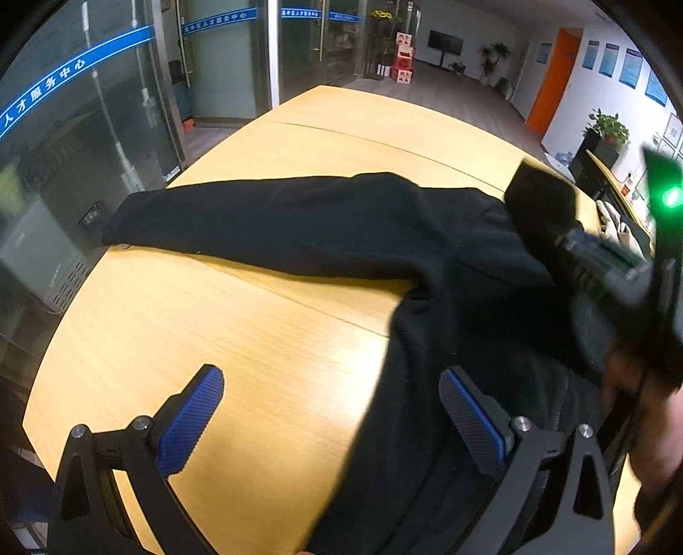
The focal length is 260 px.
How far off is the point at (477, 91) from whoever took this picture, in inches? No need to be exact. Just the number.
161
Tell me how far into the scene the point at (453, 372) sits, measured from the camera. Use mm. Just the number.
101
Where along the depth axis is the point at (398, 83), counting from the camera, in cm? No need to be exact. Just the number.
331
